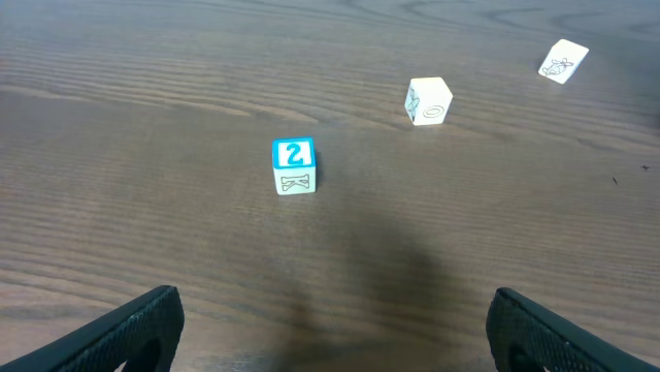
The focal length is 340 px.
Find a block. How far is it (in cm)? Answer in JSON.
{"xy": [294, 159], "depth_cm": 23.7}
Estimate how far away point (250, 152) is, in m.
0.282
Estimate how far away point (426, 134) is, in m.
0.303
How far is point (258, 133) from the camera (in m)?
0.296
